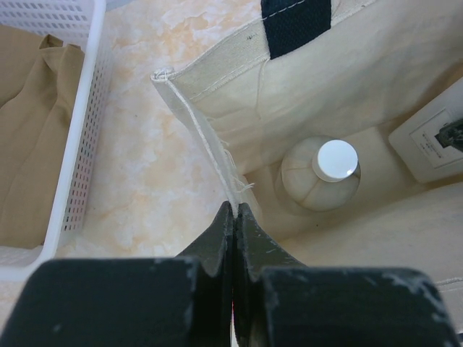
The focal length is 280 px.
### Can you estimate how wide the white cap @ <335, 162> actually is?
about 3.3 centimeters

### Tell me how far into the scene the white cap @ <335, 162> sits, measured from the camera.
about 21.1 centimeters

### Calculate the distance from the white bottle @ <319, 178> to the canvas bag @ <338, 69>.
about 8.8 centimeters

